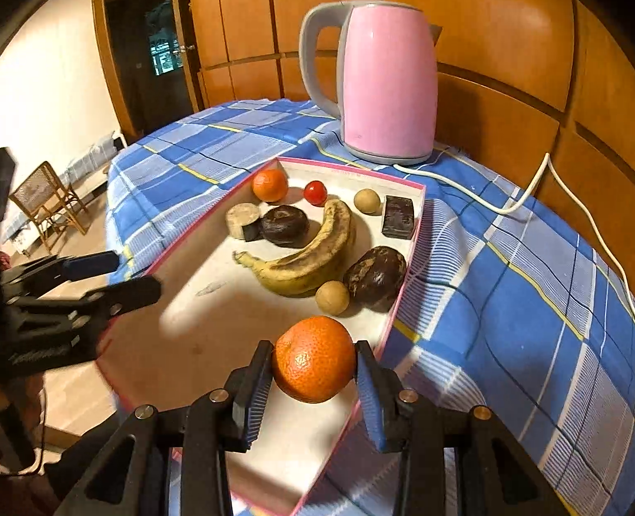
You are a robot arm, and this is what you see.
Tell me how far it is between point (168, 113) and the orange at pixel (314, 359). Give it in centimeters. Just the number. 313
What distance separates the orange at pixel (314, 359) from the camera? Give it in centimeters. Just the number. 10
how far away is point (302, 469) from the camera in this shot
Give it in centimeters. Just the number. 11
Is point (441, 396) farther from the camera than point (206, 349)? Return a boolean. false
